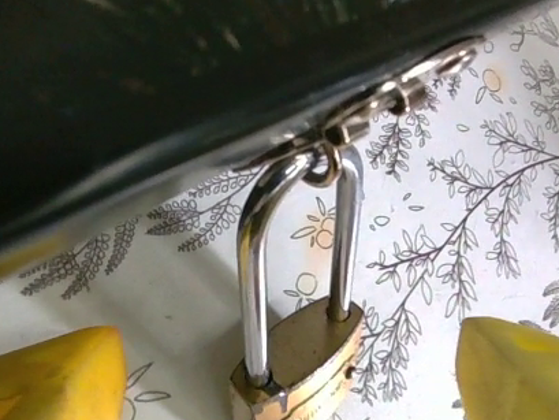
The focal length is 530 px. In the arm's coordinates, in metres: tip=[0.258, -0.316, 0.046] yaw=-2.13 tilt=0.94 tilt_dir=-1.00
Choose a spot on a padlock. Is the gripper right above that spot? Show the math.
Padlock: pixel (297, 389)
Where the gripper would land: (273, 349)
Gap right in the image ≈ 0.004 m
Gap up in the image ≈ -0.006 m
Image right, in the arm's axes = (cos(yaw), sin(yaw)) = (cos(-2.13), sin(-2.13)) = (-0.531, -0.848)
Image up, in the arm's axes = (-sin(yaw), cos(yaw)) = (0.848, -0.531)
Move = gap right × image right + gap up × image up = 0.004 × (-0.531, -0.848) + (-0.006) × (0.848, -0.531) = (-0.007, 0.000) m
New position = tip + move = (0.258, -0.316) + (-0.007, 0.000) = (0.251, -0.316) m
Distance to move = √((-0.007)² + 0.000²) = 0.007 m
Lined up (within 0.02 m)? 0.007 < 0.02, so yes
